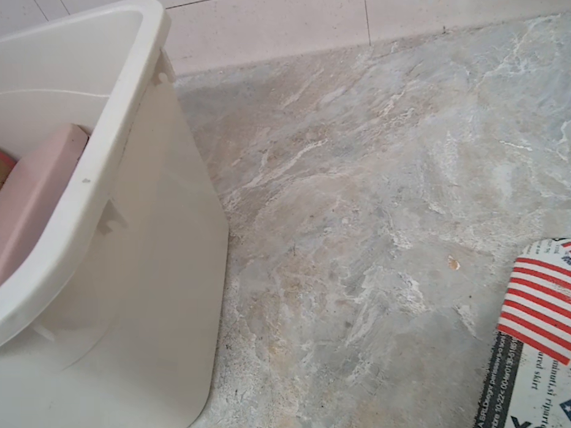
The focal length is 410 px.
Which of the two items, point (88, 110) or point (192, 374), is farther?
point (88, 110)

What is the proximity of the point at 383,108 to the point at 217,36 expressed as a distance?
0.270 m

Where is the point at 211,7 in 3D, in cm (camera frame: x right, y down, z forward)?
(-9.4, -24.7, 54.4)

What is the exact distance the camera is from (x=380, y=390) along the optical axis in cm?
25.7

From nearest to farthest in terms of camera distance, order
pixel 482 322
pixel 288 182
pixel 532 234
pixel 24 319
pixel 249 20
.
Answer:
pixel 24 319 → pixel 482 322 → pixel 532 234 → pixel 288 182 → pixel 249 20

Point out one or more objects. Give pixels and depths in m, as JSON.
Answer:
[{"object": "flag-print case", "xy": [555, 357], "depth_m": 0.203}]

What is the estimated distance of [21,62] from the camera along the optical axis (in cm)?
29.6

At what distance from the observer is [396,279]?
0.300 metres

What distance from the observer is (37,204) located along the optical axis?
261 millimetres

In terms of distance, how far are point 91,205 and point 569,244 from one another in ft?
0.864

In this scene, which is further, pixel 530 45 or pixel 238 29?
pixel 238 29

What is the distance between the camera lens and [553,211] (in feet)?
0.963

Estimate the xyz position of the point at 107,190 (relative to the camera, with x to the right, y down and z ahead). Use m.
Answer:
(-0.072, -0.009, 0.176)

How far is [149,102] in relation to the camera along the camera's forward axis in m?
0.234

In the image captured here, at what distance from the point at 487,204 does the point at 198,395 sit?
0.819ft

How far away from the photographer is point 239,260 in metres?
0.355

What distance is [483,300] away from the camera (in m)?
0.270

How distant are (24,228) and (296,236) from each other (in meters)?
0.190
